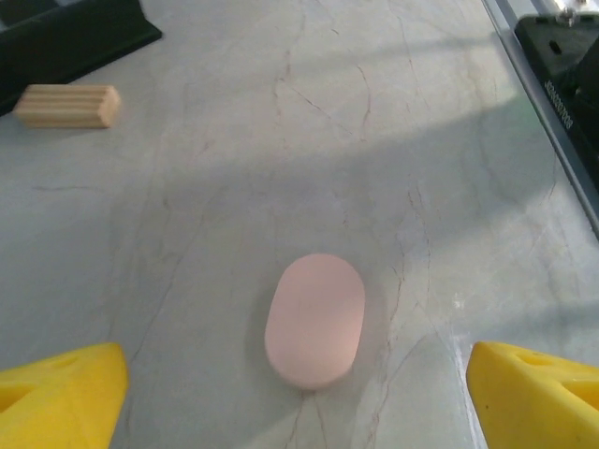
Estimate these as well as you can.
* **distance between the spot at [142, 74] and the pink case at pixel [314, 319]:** 23.8 cm
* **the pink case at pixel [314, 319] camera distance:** 16.0 cm
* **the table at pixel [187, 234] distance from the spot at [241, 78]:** 13.7 cm
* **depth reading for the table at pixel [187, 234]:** 20.9 cm
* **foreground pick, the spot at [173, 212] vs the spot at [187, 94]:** the spot at [173, 212]
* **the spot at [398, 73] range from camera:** 27.6 cm
